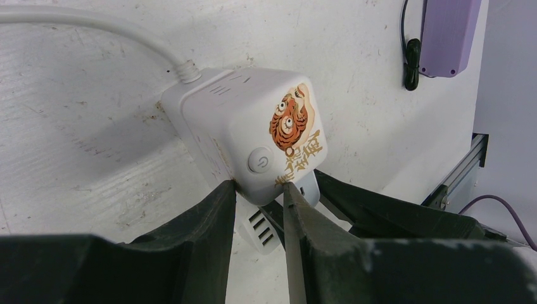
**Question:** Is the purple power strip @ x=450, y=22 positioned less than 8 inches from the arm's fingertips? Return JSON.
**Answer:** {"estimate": false}

